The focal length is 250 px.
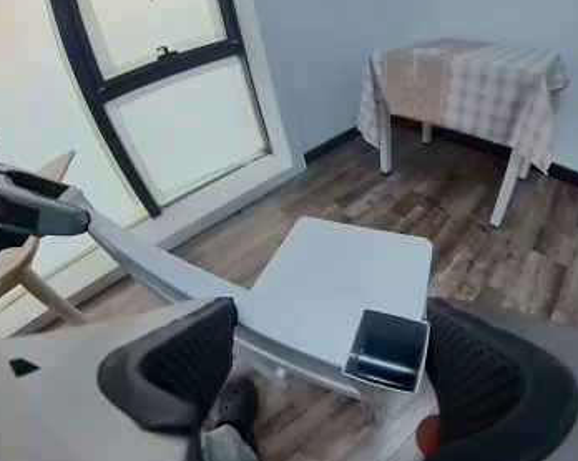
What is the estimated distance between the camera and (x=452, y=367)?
0.221 feet

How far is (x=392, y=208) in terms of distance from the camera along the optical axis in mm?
1271

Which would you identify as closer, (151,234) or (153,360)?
(153,360)

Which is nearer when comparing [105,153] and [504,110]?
[504,110]

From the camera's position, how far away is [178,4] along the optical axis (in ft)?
3.375

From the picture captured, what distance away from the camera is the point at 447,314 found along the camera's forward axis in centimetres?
7.0

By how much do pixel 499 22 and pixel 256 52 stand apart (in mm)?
1400

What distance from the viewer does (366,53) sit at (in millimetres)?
1485

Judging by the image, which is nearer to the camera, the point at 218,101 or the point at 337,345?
the point at 337,345

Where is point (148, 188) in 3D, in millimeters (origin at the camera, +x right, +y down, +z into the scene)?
(-882, -236, 1499)

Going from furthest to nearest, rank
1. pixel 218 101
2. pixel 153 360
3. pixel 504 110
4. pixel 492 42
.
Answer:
1. pixel 218 101
2. pixel 492 42
3. pixel 504 110
4. pixel 153 360

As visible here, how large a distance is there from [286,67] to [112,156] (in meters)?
1.139

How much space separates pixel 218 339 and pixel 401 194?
140.8 cm

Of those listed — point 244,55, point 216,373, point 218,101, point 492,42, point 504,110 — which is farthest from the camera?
point 218,101

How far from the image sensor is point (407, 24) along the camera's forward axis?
3.972 ft

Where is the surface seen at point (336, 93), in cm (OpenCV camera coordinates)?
(31.3, -94.8, 155.7)

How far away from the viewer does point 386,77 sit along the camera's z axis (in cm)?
98.5

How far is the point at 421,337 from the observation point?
0.245 feet

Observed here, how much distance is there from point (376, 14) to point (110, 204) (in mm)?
2235

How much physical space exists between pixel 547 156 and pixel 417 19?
1302mm

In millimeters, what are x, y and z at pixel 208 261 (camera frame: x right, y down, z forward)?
(-426, 168, 1356)

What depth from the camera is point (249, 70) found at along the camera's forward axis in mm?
1384

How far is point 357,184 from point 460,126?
2.370 feet
